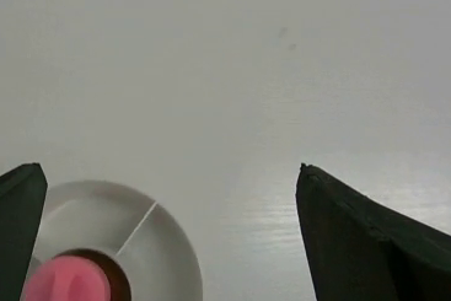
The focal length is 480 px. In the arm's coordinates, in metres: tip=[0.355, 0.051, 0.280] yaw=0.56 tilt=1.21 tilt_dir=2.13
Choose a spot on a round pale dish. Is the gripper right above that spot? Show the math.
Round pale dish: pixel (186, 280)
Where the gripper would land: (179, 247)
Gap right in the picture ~ 0.005 m
Gap up in the picture ~ -0.027 m
Picture right, in the arm's axes = (cos(yaw), sin(yaw)) = (cos(0.56), sin(0.56)) = (0.847, 0.531)
Picture up, in the arm's axes = (-sin(yaw), cos(yaw)) = (-0.531, 0.847)
Move = gap right * picture right + gap up * picture up = 0.005 * (0.847, 0.531) + (-0.027) * (-0.531, 0.847) = (0.019, -0.020) m
New position = tip + move = (0.355, 0.051) + (0.019, -0.020) = (0.374, 0.031) m
Distance to move = sqrt(0.019**2 + (-0.020)**2) = 0.028 m
Lined up (within 0.02 m)? 0.028 >= 0.02, so no
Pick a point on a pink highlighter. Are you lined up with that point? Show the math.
Pink highlighter: pixel (66, 295)
Where the gripper would land: (179, 247)
Gap right in the picture ~ -0.056 m
Gap up in the picture ~ -0.036 m
Picture right, in the arm's axes = (cos(yaw), sin(yaw)) = (cos(0.56), sin(0.56)) = (0.847, 0.531)
Picture up, in the arm's axes = (-sin(yaw), cos(yaw)) = (-0.531, 0.847)
Move = gap right * picture right + gap up * picture up = -0.056 * (0.847, 0.531) + (-0.036) * (-0.531, 0.847) = (-0.028, -0.060) m
New position = tip + move = (0.355, 0.051) + (-0.028, -0.060) = (0.327, -0.009) m
Distance to move = sqrt((-0.028)**2 + (-0.060)**2) = 0.066 m
Lined up (within 0.02 m)? 0.066 >= 0.02, so no
